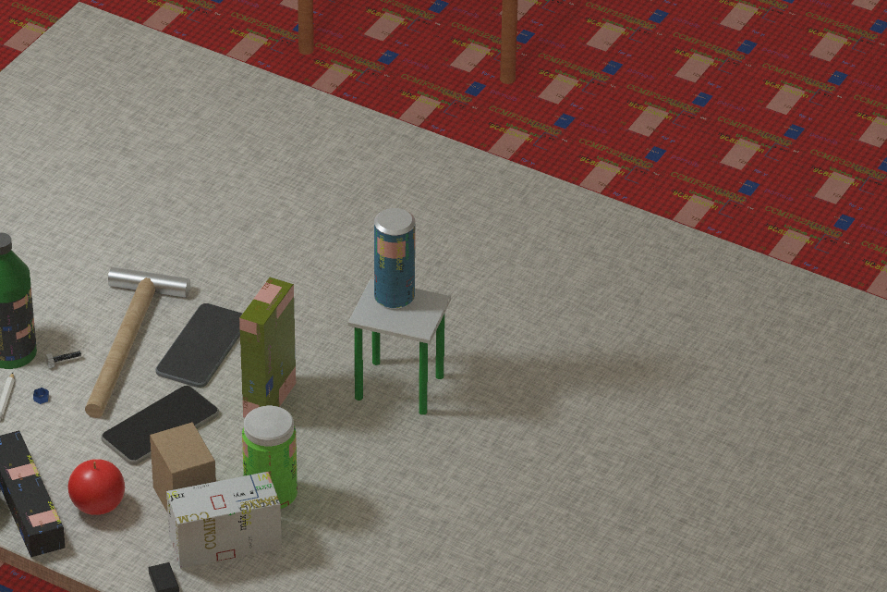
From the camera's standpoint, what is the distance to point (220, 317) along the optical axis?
4.576 meters

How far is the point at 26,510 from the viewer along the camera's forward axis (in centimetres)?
425.0

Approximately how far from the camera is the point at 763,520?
14.130 feet

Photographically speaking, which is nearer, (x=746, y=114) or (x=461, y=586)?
(x=461, y=586)

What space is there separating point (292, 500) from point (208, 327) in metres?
0.354

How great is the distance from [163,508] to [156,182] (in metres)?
0.659

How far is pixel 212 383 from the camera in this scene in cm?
448.9

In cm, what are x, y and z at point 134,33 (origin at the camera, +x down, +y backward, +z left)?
(-39.4, -507.1, 46.5)

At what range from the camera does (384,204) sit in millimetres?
4774

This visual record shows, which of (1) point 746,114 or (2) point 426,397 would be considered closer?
(2) point 426,397

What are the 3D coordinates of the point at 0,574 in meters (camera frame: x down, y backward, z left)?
(0.430, -5.200, 0.684)

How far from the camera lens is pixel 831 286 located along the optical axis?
465.3 cm

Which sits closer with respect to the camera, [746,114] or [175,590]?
[175,590]

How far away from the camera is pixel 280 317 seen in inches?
171.76

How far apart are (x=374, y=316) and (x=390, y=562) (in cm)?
34.0

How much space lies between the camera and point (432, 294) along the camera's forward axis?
4.418 m

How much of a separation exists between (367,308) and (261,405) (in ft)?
0.621
